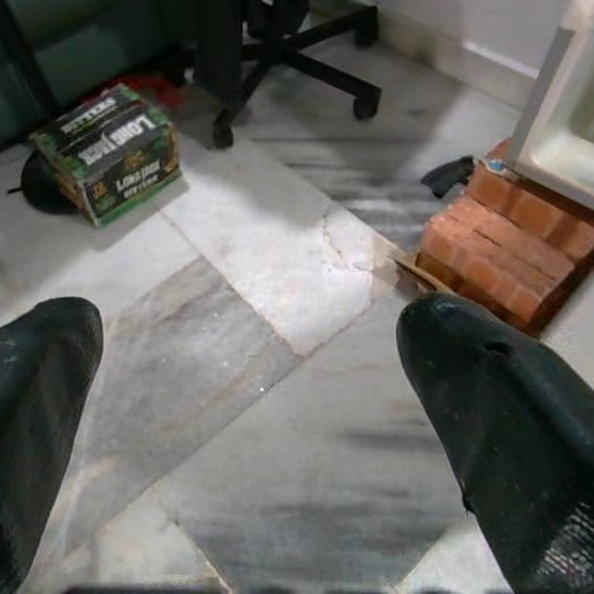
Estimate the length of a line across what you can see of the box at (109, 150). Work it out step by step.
Actual size ≈ 23.3 cm
Opposite edges: (81, 104), (141, 202)
Size in pixels = √((141 − 81)² + (202 − 104)²) = 115 px
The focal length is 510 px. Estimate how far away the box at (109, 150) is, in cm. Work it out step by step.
Depth = focal length × actual size / size in pixels = 510 × 23.3 / 115 = 103.3 cm
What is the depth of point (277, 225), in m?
1.017
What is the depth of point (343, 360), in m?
0.839
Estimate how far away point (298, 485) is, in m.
0.742
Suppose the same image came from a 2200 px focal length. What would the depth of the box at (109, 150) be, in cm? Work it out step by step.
Depth = focal length × actual size / size in pixels = 2200 × 23.3 / 115 = 445.7 cm
